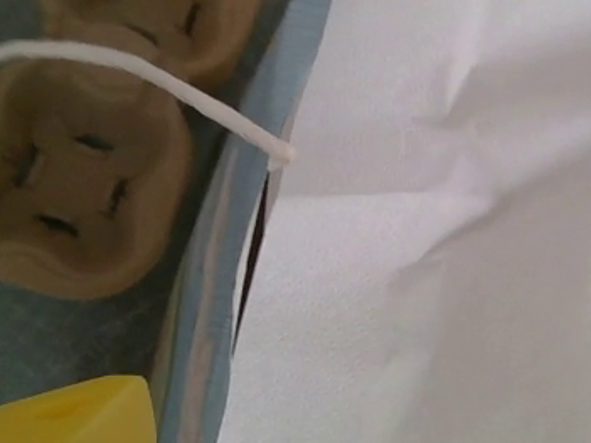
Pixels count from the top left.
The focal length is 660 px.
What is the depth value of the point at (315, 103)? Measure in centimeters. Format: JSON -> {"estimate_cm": 15.6}
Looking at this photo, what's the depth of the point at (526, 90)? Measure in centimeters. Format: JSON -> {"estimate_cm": 15.8}
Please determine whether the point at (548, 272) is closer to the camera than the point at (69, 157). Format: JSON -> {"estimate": true}
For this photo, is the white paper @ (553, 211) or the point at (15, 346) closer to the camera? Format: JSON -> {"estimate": "white paper @ (553, 211)"}
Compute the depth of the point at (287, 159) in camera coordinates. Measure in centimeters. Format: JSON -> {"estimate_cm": 14.1}
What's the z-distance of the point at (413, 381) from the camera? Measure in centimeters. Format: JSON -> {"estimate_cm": 16.1}
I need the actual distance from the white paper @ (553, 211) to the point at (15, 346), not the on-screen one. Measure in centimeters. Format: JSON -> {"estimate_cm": 31.5}
